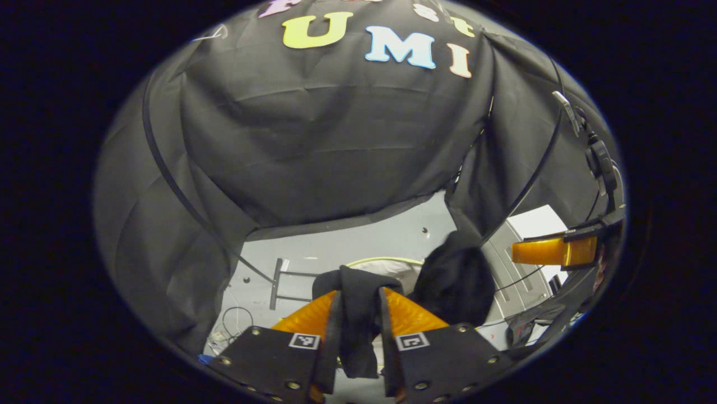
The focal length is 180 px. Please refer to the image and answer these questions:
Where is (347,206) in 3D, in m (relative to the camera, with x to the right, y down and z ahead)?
(-0.070, 0.014, 1.150)

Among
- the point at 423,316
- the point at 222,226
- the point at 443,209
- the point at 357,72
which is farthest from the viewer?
the point at 443,209

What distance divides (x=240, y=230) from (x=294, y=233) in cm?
36.9

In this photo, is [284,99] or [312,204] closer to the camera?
[284,99]

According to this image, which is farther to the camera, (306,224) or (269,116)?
(306,224)

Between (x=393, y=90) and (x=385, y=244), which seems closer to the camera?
(x=393, y=90)

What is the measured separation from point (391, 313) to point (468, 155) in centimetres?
142.7

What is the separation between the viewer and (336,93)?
60.0cm

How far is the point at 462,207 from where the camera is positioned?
54.59 inches

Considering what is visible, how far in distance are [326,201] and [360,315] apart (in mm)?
965

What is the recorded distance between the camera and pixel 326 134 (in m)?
0.740

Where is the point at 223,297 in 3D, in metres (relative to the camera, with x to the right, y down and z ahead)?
(-0.839, 0.658, 0.728)

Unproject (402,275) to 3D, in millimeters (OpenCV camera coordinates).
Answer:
(149, 269, 543)

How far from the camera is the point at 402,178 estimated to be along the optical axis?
1.122 m

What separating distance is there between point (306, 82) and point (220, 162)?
0.567 meters

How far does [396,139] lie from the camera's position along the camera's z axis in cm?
86.2

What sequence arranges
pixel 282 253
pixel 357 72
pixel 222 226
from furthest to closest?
pixel 282 253 > pixel 222 226 > pixel 357 72

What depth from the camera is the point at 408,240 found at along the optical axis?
3.845 feet

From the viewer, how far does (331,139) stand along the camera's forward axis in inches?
30.13

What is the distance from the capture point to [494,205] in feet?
3.340

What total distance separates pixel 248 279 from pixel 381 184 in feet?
3.557

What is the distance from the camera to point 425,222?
51.81 inches

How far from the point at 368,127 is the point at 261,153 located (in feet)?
1.693
